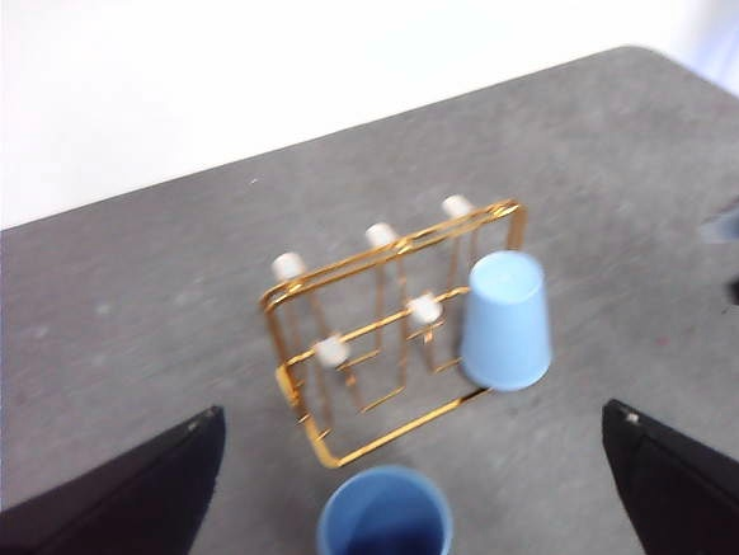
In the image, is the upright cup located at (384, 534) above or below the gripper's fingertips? below
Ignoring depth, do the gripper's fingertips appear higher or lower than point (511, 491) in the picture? higher
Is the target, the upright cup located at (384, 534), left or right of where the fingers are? left
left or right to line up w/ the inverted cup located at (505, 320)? right
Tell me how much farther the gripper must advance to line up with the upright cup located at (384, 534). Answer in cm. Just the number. 24.4
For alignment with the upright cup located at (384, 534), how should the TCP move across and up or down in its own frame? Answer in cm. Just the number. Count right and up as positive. [-2.5, -25.2]
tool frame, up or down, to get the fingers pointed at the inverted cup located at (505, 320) down
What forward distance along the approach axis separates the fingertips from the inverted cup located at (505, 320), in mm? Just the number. 319
